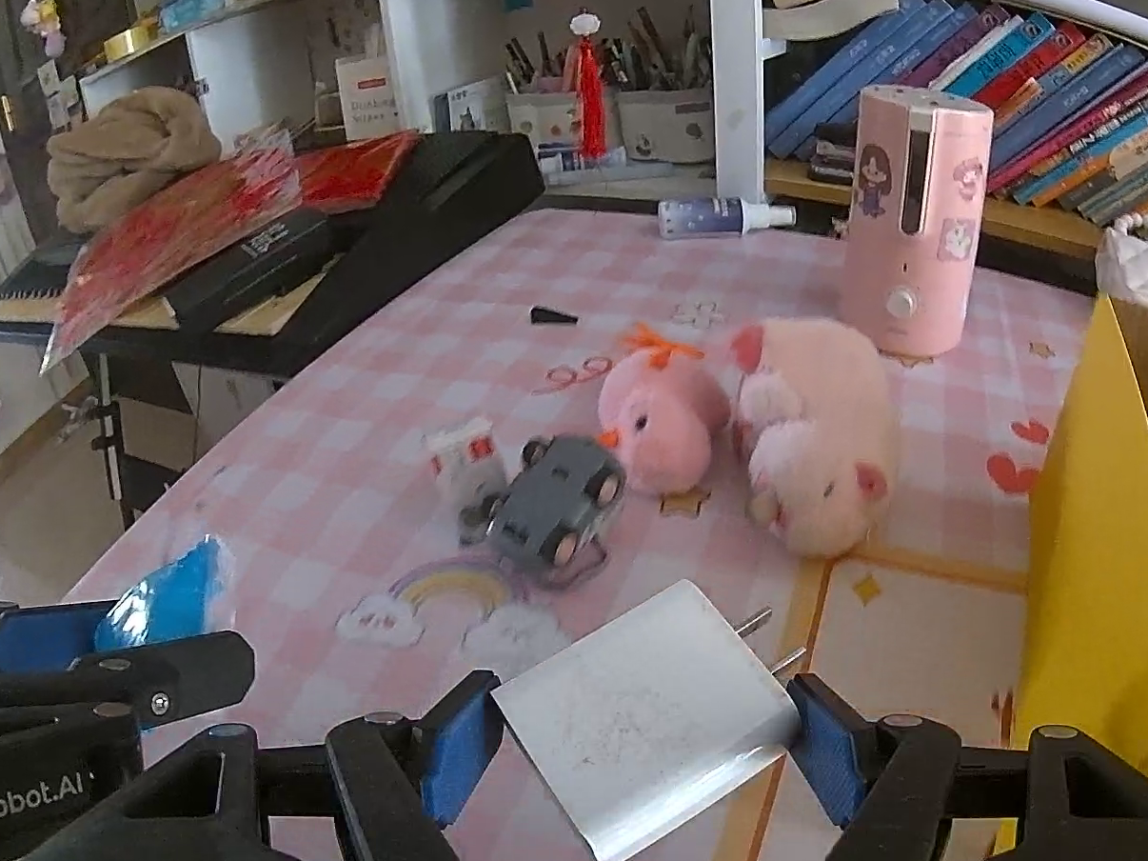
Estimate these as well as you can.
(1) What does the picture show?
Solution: A robot gripper holds a white plug-in block over a pink checked table with plush toys, a toy car and other items, with shelves of books behind.
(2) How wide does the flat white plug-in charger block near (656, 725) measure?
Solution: about 0.044 metres
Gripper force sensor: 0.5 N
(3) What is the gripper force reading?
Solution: 0.5 N
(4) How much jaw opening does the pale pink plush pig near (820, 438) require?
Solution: about 0.071 metres
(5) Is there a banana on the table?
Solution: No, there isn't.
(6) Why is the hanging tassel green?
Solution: The hanging tassel is red, not green.
